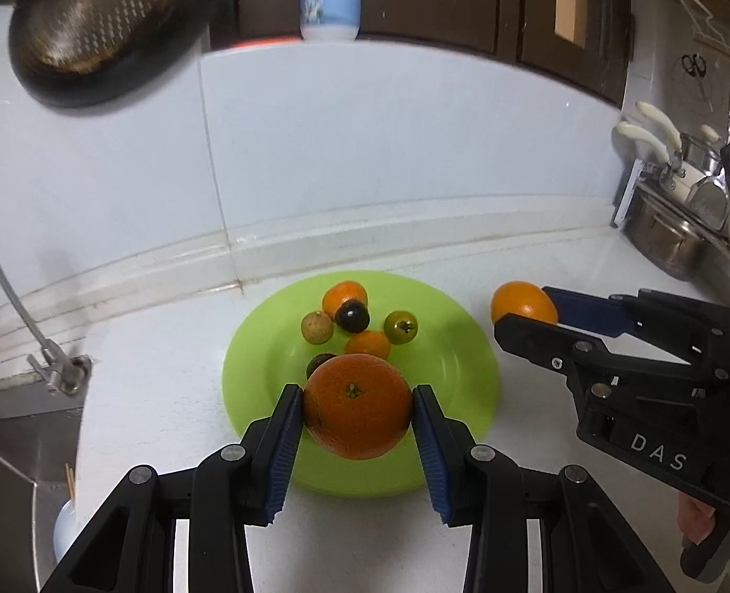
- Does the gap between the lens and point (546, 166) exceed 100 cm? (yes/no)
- No.
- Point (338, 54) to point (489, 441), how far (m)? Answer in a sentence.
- Between point (338, 54) and point (489, 441), the distance is 0.351 m.
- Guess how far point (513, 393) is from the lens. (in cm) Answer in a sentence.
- Point (513, 393) sits 24.3 cm from the camera.
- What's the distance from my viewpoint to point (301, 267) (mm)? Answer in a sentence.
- From where the picture was taken, point (301, 267) is about 357 mm away.
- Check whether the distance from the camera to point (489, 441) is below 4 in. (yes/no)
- No.
